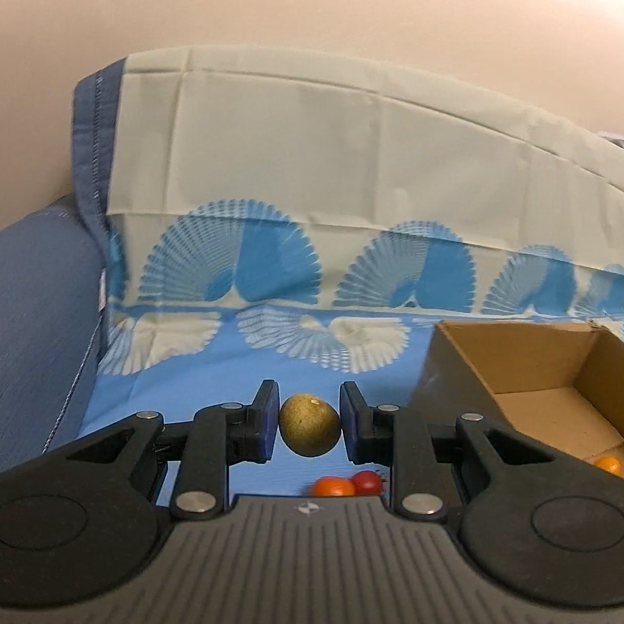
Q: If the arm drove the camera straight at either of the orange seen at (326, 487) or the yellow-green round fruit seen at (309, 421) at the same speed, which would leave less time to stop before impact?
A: the yellow-green round fruit
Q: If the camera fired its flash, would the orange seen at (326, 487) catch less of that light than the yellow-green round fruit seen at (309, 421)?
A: yes
